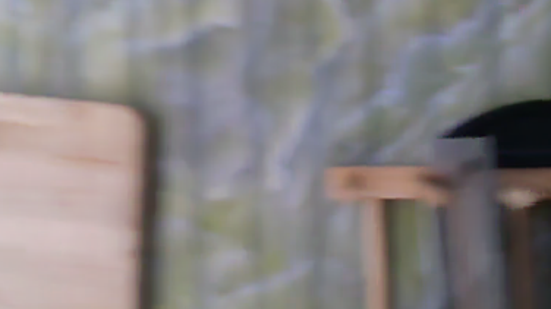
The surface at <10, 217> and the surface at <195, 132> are 0.13 metres apart.
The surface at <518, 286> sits 0.43 metres from the camera.
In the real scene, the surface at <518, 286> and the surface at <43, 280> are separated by 0.32 metres, point to point.
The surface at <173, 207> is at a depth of 0.46 metres.
